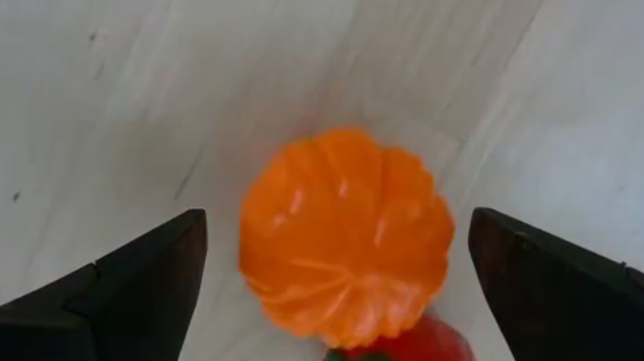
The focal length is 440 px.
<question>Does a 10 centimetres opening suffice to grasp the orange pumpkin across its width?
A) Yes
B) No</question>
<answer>A)</answer>
